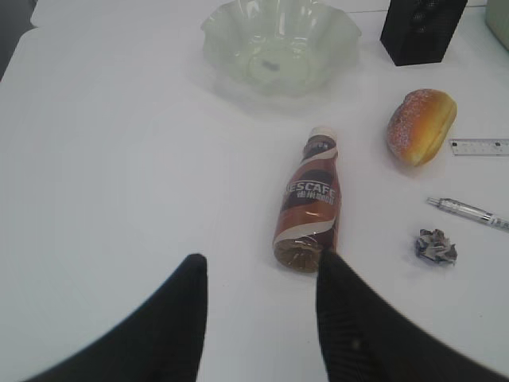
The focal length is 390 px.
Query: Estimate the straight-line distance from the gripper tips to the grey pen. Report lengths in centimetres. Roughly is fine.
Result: I estimate 36 cm.
